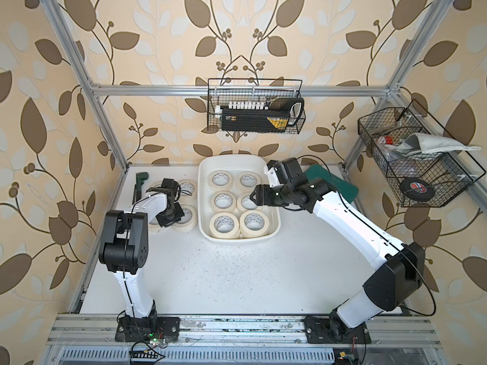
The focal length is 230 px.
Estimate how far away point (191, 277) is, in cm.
87.2
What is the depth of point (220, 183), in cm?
113.9
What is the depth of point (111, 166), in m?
1.160
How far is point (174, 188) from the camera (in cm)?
84.8
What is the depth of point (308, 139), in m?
1.142
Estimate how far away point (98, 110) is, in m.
0.994
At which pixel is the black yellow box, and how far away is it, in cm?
(276, 116), 84.5 cm
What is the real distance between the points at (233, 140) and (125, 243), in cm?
77.5
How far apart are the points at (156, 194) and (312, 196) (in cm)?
43.8
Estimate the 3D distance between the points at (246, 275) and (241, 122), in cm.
57.1
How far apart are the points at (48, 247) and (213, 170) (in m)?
0.734
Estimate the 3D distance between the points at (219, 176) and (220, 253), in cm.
38.8
